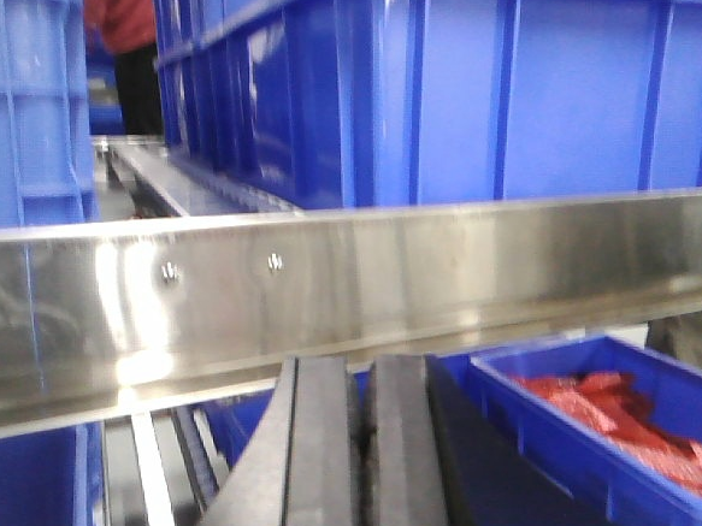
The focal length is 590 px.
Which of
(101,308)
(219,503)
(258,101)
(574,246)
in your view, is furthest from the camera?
(258,101)

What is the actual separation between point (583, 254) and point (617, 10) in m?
0.174

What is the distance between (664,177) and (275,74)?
33.0cm

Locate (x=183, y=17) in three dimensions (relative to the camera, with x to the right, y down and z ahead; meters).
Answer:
(-0.239, -0.352, 0.839)

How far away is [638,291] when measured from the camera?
43.2 cm

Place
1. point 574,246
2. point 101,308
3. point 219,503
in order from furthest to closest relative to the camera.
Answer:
point 574,246, point 101,308, point 219,503

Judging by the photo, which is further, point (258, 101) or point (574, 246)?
point (258, 101)

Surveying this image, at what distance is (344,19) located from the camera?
0.365 metres

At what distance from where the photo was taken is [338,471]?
0.271 ft

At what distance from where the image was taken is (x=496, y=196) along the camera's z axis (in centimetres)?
41.6

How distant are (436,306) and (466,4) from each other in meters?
0.189

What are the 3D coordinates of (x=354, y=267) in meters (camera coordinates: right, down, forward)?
(0.002, 0.003, 0.341)

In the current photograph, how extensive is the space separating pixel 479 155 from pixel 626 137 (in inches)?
5.21

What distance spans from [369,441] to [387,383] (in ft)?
0.040

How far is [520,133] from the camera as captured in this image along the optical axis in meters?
0.408

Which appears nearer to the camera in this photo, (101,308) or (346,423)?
(346,423)

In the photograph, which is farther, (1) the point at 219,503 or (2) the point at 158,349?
(2) the point at 158,349

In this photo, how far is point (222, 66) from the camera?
2.123 ft

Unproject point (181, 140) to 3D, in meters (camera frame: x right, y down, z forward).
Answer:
(-0.277, -0.201, 0.963)

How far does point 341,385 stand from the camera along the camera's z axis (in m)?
0.101

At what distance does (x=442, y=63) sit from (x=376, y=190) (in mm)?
91

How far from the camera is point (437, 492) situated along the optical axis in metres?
0.079

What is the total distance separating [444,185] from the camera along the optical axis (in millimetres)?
399
